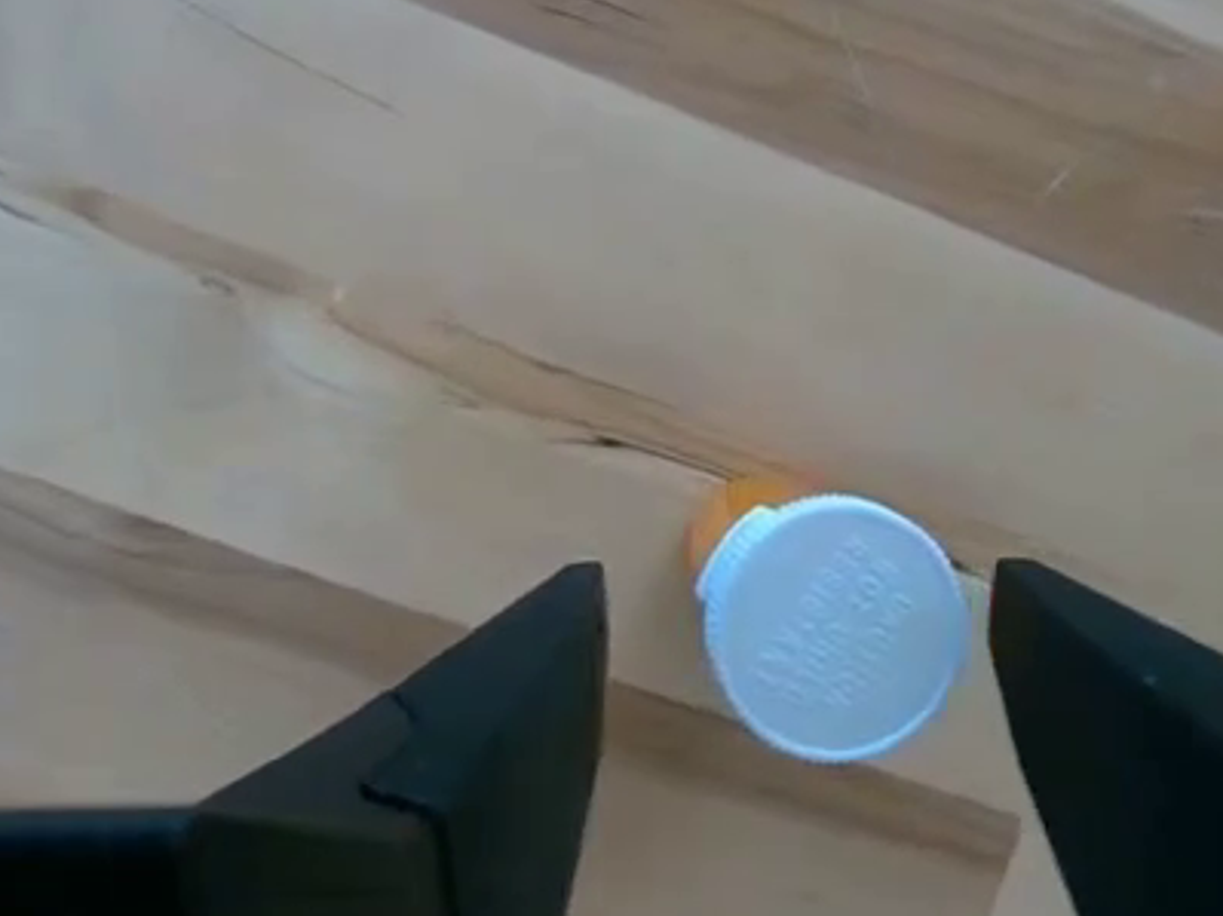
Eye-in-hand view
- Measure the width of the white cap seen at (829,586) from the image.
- My estimate is 2.6 centimetres.
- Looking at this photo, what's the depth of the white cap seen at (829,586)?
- I'd estimate 10.0 centimetres.
